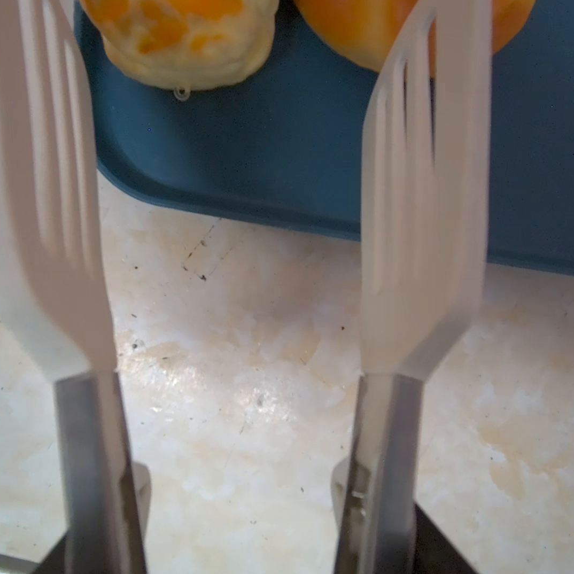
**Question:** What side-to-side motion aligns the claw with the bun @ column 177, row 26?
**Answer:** 1.8 cm to the left.

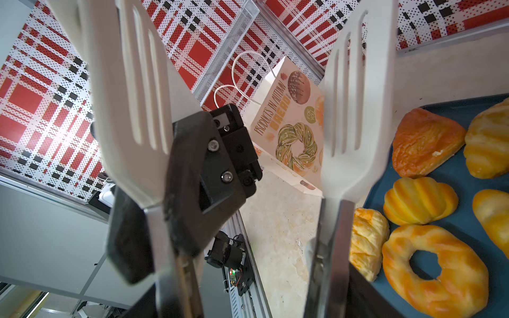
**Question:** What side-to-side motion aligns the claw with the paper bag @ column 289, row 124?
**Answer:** 7.3 cm to the right.

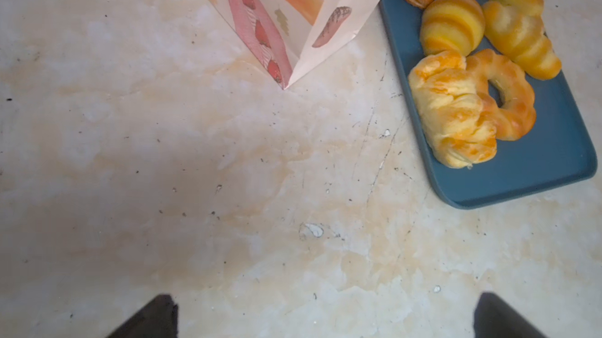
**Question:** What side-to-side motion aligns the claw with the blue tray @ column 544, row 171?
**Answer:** 26.7 cm to the right.

